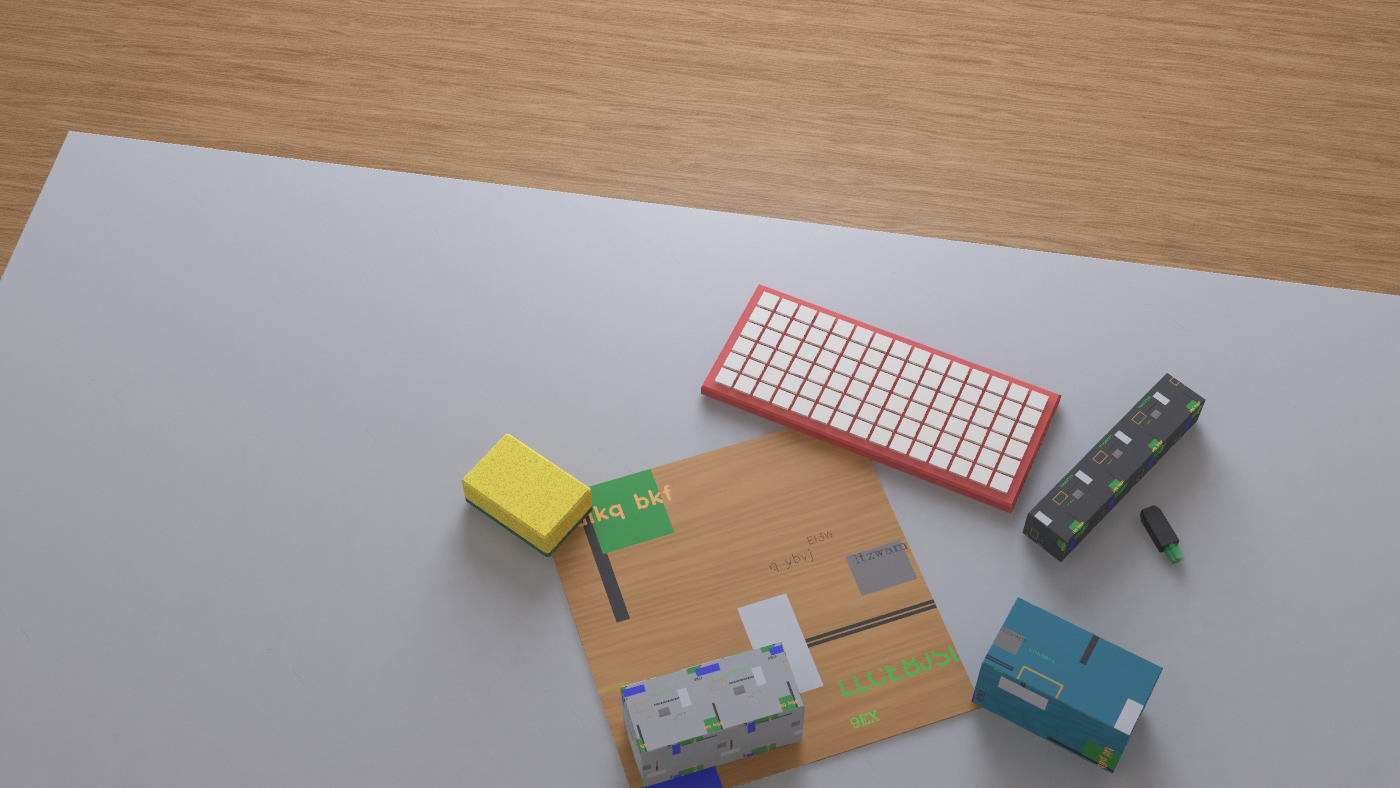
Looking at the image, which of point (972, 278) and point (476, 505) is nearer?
point (476, 505)

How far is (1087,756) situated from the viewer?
4.973 ft

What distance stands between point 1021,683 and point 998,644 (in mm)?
36

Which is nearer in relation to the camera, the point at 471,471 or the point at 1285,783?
the point at 1285,783

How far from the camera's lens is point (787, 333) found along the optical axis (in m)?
1.740

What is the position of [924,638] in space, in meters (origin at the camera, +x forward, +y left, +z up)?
(1.584, -0.189, -0.206)

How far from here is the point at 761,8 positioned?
3.182 meters

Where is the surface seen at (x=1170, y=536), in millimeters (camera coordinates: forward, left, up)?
(1624, -407, -123)

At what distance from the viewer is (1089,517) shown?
160.8 centimetres

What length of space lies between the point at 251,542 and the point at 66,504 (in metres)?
0.174

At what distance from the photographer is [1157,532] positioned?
162.7 centimetres

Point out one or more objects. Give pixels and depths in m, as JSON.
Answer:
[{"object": "box", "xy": [712, 713], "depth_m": 1.473}]

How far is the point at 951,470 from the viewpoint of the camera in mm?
1657

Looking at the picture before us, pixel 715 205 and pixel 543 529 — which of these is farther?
pixel 715 205

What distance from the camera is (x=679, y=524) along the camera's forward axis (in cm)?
164.6

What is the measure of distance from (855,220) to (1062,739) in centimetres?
151.7

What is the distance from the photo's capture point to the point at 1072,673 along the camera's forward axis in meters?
1.482

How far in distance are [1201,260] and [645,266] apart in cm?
135.7
